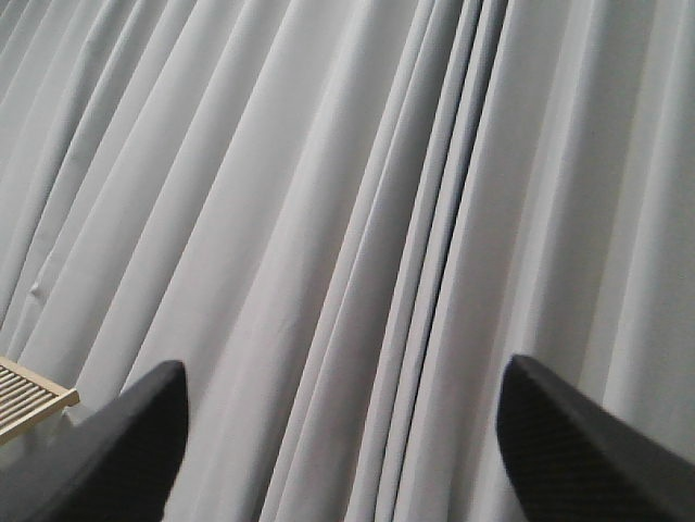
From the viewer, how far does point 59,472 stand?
0.072 metres

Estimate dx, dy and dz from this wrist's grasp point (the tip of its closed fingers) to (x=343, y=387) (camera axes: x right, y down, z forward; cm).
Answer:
(-1.2, 15.4, 59.9)

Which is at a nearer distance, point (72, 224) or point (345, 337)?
point (345, 337)

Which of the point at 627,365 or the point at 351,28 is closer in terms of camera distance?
the point at 627,365

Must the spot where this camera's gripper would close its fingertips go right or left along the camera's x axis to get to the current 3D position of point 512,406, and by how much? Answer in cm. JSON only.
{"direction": "right", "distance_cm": 3.2}

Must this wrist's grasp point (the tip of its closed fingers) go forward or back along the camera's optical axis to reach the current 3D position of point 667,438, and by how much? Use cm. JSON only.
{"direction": "forward", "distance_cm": 42.8}

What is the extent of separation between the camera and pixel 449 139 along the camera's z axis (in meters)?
0.760

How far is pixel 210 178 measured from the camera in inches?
39.78

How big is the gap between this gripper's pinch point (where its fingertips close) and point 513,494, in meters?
0.534

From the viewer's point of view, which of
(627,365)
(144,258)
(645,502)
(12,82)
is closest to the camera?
(645,502)

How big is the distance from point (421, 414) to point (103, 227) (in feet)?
2.514

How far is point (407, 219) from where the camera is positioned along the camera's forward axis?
0.775 m

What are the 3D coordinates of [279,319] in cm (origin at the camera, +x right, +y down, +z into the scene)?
(-10.8, 10.4, 78.9)

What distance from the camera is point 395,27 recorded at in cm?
89.4

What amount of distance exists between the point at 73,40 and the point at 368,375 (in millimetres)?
1226

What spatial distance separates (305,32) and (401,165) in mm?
374

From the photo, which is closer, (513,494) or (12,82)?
(513,494)

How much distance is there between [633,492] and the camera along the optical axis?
0.067 metres

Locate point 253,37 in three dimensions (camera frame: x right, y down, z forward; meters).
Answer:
(-0.193, -0.414, 1.048)

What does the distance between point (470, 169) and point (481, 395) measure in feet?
0.944

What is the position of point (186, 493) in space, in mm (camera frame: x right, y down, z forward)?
(-250, 367, 809)

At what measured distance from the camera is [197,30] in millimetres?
1129

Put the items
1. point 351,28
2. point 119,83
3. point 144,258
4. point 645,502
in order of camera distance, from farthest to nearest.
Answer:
point 119,83
point 144,258
point 351,28
point 645,502

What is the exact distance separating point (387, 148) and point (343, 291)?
226 mm

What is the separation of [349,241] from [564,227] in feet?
0.948

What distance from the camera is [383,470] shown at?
0.640 m

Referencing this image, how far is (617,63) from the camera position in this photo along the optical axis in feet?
2.220
